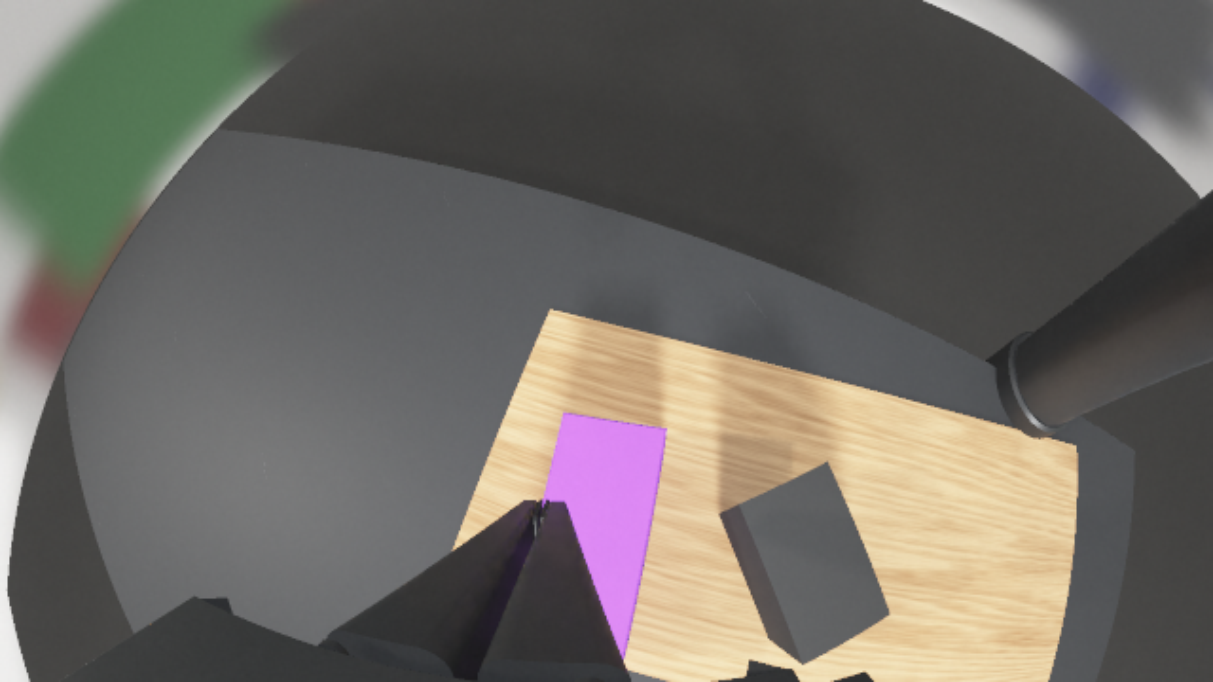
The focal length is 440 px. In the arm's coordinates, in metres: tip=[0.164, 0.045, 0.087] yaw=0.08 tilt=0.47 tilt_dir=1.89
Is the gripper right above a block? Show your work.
Block: at (609, 504)
Spot straight below the gripper: (576, 522)
Offset right in the picture ≈ 0.016 m
Offset up in the picture ≈ 0.009 m
Picture right, in the arm's axes = (cos(yaw), sin(yaw)) = (cos(0.08), sin(0.08)) = (0.997, 0.080)
Picture up, in the arm's axes = (-sin(yaw), cos(yaw)) = (-0.080, 0.997)
Move = offset right * picture right + offset up * picture up = 0.016 * (0.997, 0.080) + 0.009 * (-0.080, 0.997) = (0.015, 0.010) m
Target = tip + move = (0.164, 0.045) + (0.015, 0.010) = (0.179, 0.055) m
Distance to move = sqrt(0.015^2 + 0.010^2) = 0.018 m
Lined up (within 0.02 m)? 0.018 < 0.02, so yes
